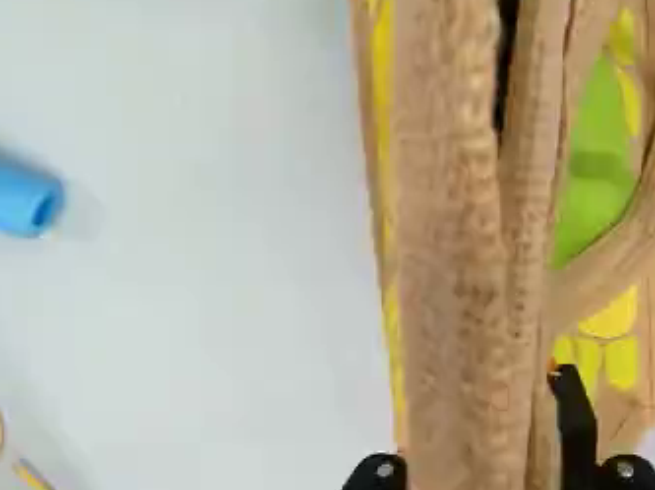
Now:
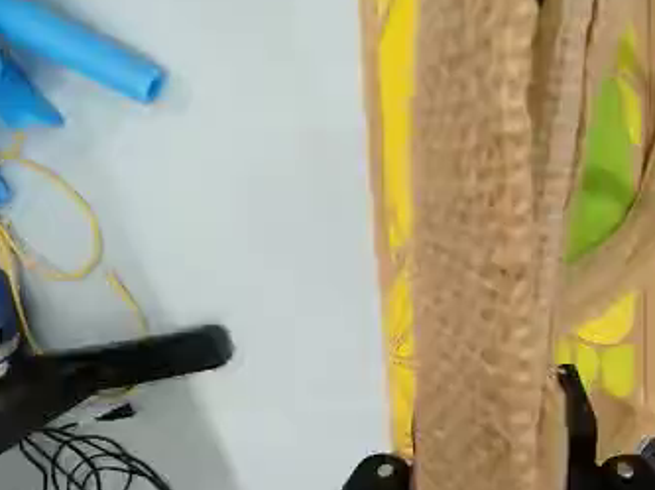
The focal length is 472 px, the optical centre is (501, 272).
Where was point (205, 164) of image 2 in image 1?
[138, 308]
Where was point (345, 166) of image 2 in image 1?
[349, 296]
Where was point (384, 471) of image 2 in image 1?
on the gripper
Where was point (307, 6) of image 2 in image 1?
[273, 68]
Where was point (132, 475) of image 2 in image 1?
out of view
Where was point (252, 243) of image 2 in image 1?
[221, 410]
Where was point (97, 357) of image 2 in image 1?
out of view
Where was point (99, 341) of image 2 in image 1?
out of view
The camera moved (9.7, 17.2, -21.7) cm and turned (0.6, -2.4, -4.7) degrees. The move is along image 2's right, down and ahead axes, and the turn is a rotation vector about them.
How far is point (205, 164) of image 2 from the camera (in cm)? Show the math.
Match in image 1: (138, 308)
Lens distortion: small
With the camera's turn undone = (138, 308) rotated by (-0.6, 2.4, 4.7) degrees = (166, 284)
Parallax in y = 284 − 164 = 120 px
Pixels from centre = 284 − 272 = 12 px
Depth = (focal length × move down − pixels from centre × move ahead) / parallax = (472 × 17.2 − 12 × (-21.7)) / 120 = (8118.4 − (-260.4)) / 120 = 8378.8 / 120 = 69.8 cm
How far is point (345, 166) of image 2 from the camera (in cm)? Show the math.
Match in image 1: (349, 296)
Lens distortion: small
With the camera's turn undone = (349, 296) rotated by (-0.6, 2.4, 4.7) degrees = (369, 289)
Parallax in y = 289 − 166 = 123 px
Pixels from centre = 289 − 272 = 17 px
Depth = (focal length × move down − pixels from centre × move ahead) / parallax = (472 × 17.2 − 17 × (-21.7)) / 123 = (8118.4 − (-368.9)) / 123 = 8487.3 / 123 = 69.0 cm
